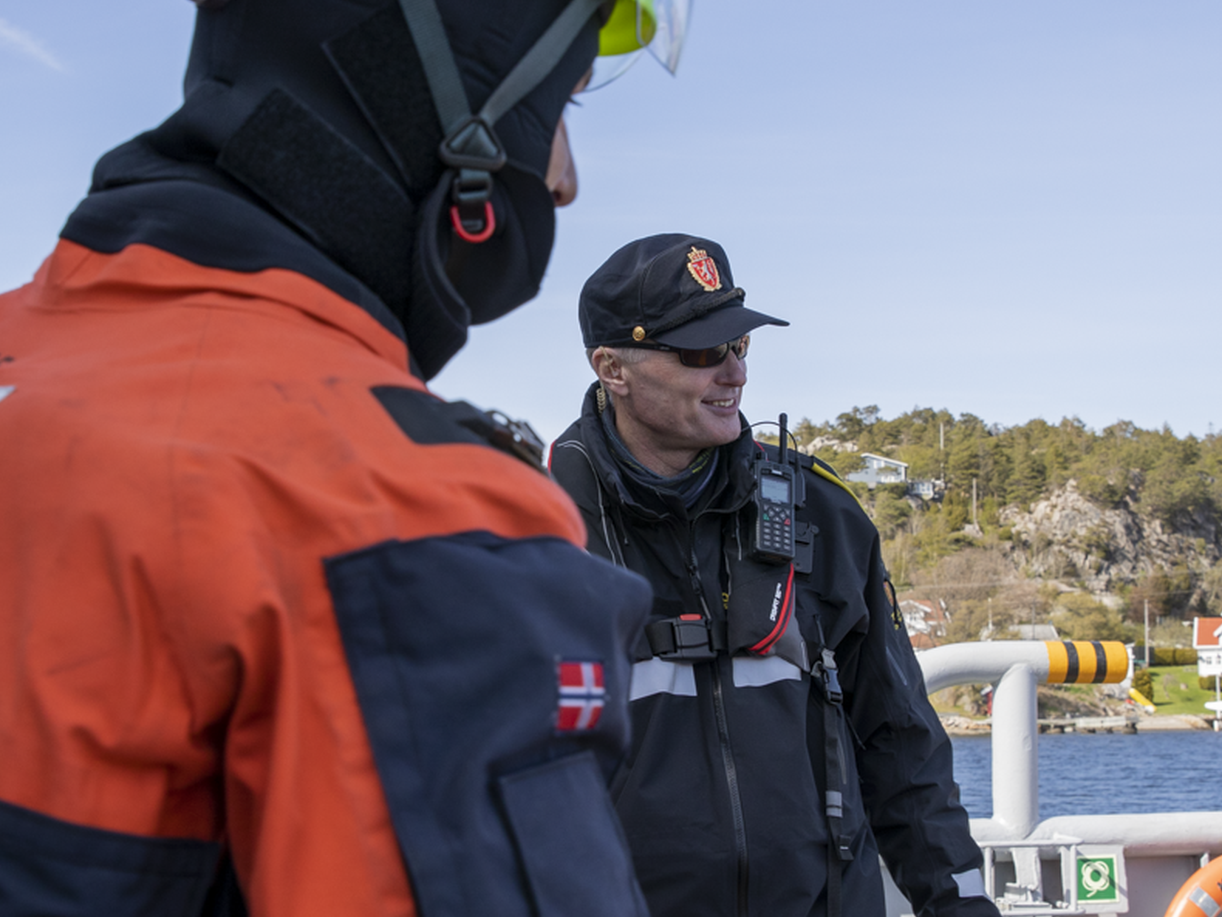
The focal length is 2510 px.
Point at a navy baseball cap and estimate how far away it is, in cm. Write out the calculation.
Position in the image: (669, 297)
Edges: (577, 297), (789, 323)
Size in pixels = sqrt((789 - 577)^2 + (323 - 297)^2) = 214 px
Real size: about 24.2 cm
Depth = focal length * real size / size in pixels = 2510 * 24.2 / 214 = 283.8 cm
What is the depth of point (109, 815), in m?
1.35
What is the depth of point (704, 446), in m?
2.84
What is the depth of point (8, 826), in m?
1.35
